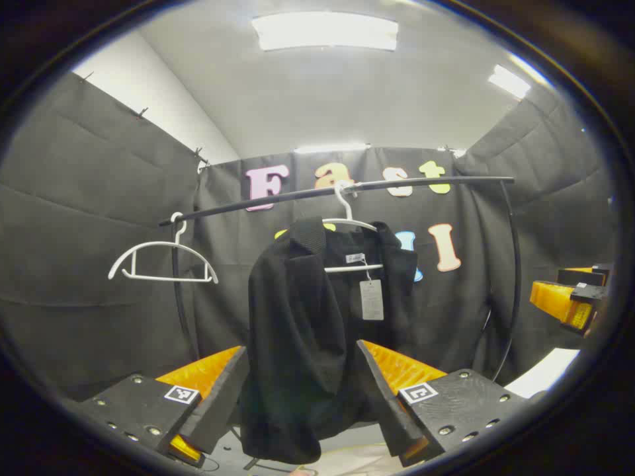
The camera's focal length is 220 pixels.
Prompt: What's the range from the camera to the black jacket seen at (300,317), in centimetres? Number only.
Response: 26.8

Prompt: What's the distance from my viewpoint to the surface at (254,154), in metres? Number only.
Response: 2.826

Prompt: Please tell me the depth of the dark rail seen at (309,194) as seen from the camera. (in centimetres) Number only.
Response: 44.1

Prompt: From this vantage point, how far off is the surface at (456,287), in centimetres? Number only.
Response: 86.4

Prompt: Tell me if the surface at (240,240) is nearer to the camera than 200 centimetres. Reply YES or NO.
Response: YES

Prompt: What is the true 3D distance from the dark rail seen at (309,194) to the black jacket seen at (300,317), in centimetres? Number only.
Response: 28.6

